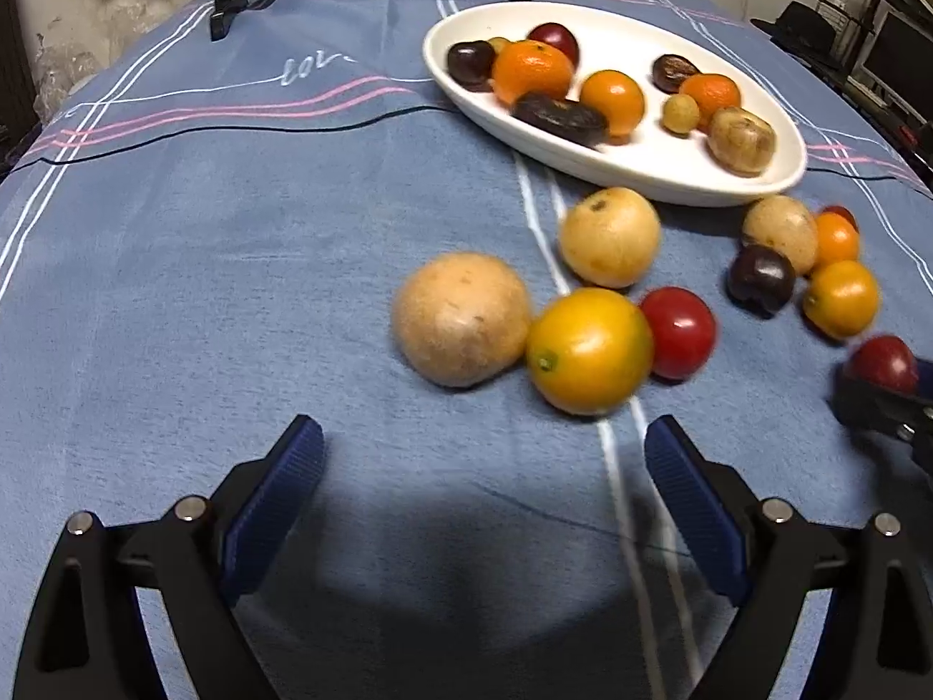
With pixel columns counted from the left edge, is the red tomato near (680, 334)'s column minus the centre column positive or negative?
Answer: Positive
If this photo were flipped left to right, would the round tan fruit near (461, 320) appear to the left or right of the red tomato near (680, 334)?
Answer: Right
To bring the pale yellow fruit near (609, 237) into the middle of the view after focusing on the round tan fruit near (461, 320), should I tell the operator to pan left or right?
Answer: Right
